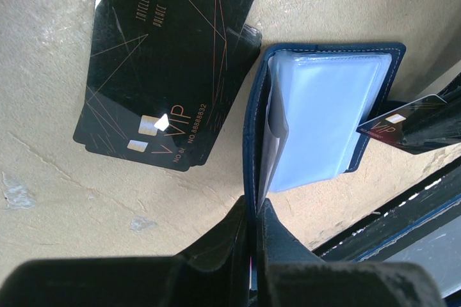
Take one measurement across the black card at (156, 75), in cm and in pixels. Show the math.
Real size ≈ 6.5 cm
Endpoints: (90, 64), (238, 89)
Apparent size = √((238 − 90)² + (89 − 64)²) = 150 px
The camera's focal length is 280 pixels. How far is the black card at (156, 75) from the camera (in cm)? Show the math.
Depth = focal length × real size ÷ apparent size = 280 × 6.5 ÷ 150 = 12.1 cm
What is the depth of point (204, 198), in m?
0.20
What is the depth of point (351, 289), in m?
0.03
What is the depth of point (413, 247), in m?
0.38
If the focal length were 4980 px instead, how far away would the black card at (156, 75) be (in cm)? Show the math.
Depth = focal length × real size ÷ apparent size = 4980 × 6.5 ÷ 150 = 215.8 cm
